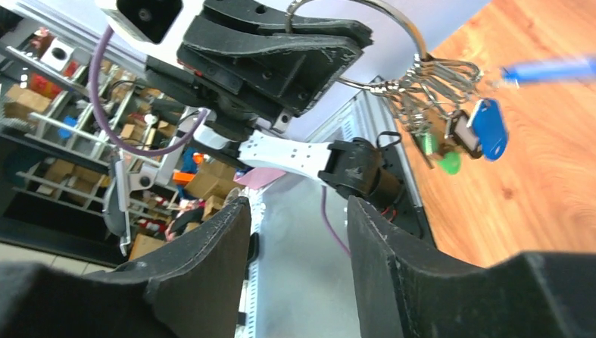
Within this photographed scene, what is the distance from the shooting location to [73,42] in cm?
64.3

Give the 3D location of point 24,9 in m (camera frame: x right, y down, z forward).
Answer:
(-0.508, -0.297, 0.596)

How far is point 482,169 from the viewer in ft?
1.494

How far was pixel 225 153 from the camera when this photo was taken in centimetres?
60.5

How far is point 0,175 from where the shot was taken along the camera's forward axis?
134.25 inches

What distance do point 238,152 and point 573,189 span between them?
0.488 meters

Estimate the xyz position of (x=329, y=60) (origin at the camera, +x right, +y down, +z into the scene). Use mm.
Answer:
(18, -65, 192)

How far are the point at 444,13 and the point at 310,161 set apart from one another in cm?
41.7

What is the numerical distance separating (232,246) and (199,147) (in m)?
0.499

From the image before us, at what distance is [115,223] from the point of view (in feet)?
1.752

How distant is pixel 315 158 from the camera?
0.515m

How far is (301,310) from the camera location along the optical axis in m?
0.639

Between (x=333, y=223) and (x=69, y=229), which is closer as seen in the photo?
(x=333, y=223)

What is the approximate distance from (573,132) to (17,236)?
4.338m

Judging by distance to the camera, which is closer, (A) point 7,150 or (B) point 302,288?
(B) point 302,288

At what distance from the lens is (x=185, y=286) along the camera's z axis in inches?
2.70

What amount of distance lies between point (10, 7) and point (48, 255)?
12.088 feet

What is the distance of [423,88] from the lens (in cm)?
18.8

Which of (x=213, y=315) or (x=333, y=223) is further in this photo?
(x=333, y=223)

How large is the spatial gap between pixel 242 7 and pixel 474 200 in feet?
1.295

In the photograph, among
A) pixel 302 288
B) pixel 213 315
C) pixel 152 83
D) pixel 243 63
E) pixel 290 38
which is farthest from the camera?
pixel 302 288

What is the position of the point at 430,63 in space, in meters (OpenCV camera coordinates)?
(0.072, -0.057, 0.174)

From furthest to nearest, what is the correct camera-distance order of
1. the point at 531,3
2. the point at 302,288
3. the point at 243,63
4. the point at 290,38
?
the point at 302,288 → the point at 531,3 → the point at 243,63 → the point at 290,38
